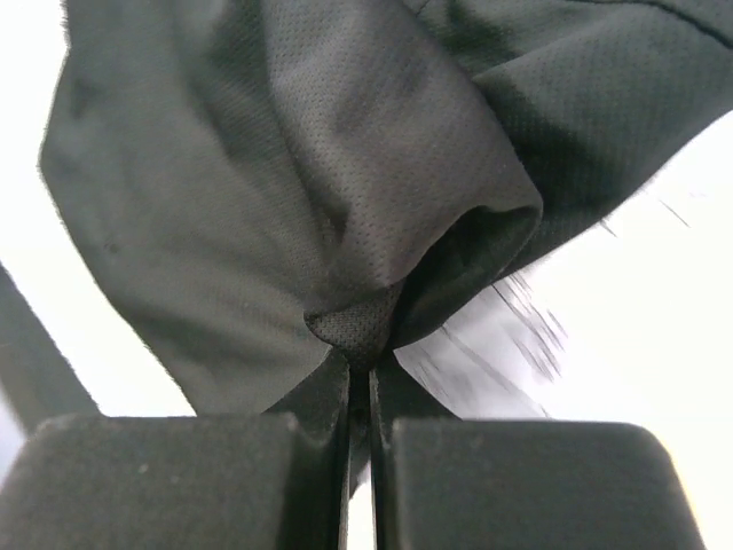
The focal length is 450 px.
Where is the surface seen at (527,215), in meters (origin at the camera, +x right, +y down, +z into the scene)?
(0.040, -0.016, 0.113)

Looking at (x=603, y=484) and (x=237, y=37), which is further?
(x=237, y=37)

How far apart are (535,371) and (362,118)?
0.084 m

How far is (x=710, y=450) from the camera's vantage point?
0.109 metres

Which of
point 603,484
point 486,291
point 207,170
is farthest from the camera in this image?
point 207,170

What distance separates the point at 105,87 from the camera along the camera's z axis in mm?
214

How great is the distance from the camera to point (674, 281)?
0.107m

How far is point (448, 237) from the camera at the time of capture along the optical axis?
0.126m

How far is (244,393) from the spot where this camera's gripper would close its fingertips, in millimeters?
77

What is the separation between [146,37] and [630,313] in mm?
212

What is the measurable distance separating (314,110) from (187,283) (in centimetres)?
12.6

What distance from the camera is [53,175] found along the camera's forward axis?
0.838 feet

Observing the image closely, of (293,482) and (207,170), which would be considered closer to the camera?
(293,482)

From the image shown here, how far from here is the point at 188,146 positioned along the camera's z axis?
190 millimetres

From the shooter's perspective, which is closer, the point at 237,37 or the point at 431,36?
the point at 431,36

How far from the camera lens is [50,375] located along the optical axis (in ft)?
1.007

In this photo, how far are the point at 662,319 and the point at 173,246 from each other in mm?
190

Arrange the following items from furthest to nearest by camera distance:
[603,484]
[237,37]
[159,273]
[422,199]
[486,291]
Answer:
[159,273]
[237,37]
[486,291]
[422,199]
[603,484]

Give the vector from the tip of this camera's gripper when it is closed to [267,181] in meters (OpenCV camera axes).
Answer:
(-0.036, -0.056, 0.020)

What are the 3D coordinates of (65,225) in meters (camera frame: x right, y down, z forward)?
(-0.172, -0.031, 0.254)

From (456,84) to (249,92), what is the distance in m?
0.088

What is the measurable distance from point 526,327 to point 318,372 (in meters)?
0.062

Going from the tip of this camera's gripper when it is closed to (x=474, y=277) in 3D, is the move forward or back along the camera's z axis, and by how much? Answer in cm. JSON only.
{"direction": "back", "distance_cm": 2.6}

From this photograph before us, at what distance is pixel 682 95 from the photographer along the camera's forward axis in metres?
0.099

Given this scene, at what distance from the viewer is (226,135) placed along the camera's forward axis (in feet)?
0.576

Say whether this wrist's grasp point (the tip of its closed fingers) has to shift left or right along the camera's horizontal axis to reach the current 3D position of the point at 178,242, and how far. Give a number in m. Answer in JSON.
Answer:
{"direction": "left", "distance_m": 0.084}

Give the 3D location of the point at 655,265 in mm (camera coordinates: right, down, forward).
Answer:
(70, -4, 108)
